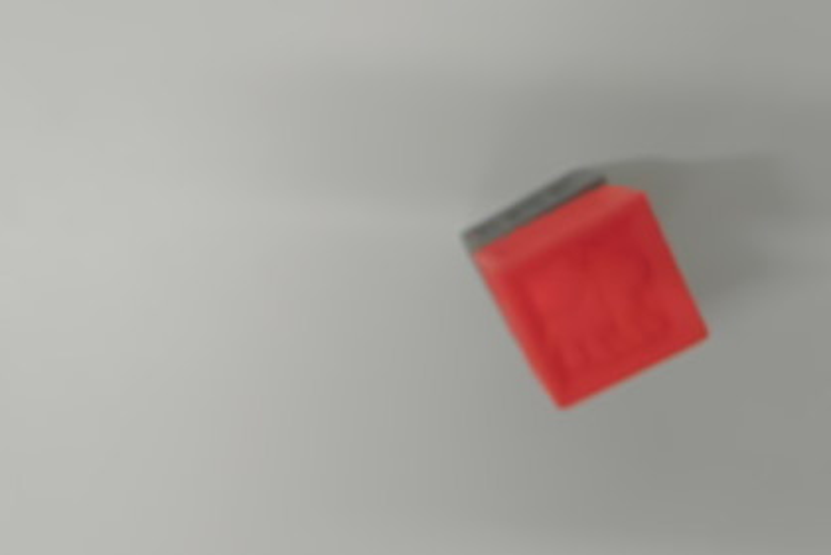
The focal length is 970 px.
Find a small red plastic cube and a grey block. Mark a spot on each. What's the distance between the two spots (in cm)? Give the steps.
Small red plastic cube: pixel (591, 297), depth ~ 33.2 cm
Grey block: pixel (539, 210), depth ~ 37.7 cm
Difference in the image plane ~ 3.9 cm
Depth difference = 37.7 - 33.2 = 4.5 cm
Straight-line distance = sqrt(difference in the image plane**2 + depth difference**2) = sqrt(3.9**2 + 4.5**2) = 6.0 cm
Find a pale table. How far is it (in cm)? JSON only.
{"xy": [91, 317], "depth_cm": 44.2}
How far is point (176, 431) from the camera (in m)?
0.453
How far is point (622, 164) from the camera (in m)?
0.421
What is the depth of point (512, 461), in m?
0.453
